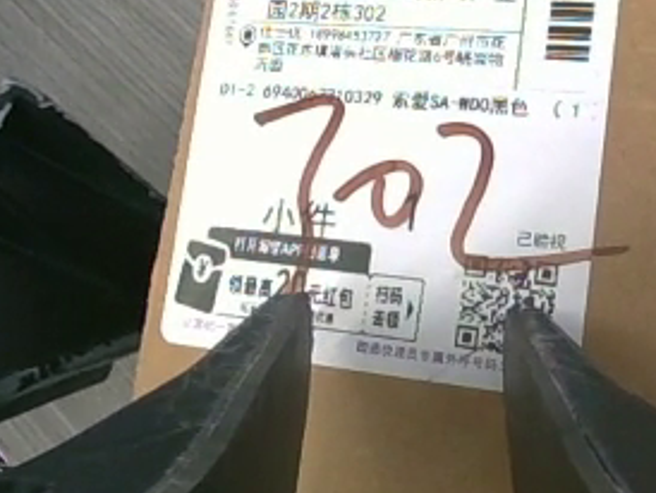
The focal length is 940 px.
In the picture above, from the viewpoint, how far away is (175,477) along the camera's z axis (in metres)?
0.08

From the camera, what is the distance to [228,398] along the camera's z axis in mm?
103

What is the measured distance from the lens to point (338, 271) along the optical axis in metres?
0.16

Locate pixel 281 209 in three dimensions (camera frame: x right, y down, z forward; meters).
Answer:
(-0.008, -0.007, 0.169)

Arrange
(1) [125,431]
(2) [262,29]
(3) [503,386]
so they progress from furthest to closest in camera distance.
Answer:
(2) [262,29]
(3) [503,386]
(1) [125,431]

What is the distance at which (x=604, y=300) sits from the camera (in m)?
0.15

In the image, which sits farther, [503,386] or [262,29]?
[262,29]

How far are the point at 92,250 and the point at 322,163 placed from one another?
0.07 meters

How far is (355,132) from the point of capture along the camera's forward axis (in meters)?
0.17

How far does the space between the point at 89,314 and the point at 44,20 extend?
227mm

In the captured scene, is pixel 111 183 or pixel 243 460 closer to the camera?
pixel 243 460

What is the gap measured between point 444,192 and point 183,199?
5.0cm

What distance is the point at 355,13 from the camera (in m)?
0.17

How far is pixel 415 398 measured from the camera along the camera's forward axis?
0.16 metres

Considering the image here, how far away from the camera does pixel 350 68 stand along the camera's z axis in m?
0.17

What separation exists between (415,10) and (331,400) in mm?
70

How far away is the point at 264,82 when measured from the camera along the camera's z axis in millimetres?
174

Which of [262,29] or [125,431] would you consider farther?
[262,29]

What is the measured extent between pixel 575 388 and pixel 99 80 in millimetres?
316

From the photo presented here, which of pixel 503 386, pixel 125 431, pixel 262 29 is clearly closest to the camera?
pixel 125 431

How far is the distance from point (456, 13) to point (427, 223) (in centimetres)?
3.8

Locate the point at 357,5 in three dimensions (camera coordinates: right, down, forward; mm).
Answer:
(6, -44, 169)

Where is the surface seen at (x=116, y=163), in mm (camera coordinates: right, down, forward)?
(-47, -19, 214)
